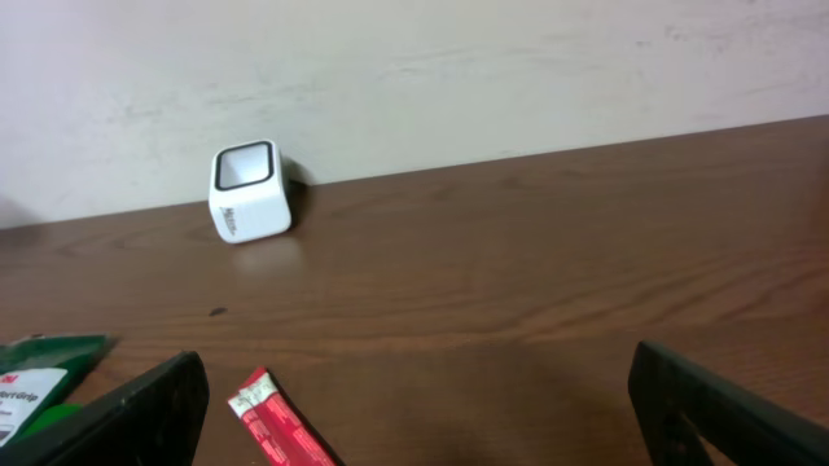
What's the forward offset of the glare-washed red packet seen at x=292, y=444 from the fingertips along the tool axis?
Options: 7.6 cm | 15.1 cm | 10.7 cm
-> 10.7 cm
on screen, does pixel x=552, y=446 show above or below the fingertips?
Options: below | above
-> below
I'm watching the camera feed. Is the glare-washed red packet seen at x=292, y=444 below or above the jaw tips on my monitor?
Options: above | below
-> below
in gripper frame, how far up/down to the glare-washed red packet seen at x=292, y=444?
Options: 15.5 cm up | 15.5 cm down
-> 15.5 cm down
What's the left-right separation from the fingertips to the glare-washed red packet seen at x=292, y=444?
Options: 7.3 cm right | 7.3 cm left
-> 7.3 cm left
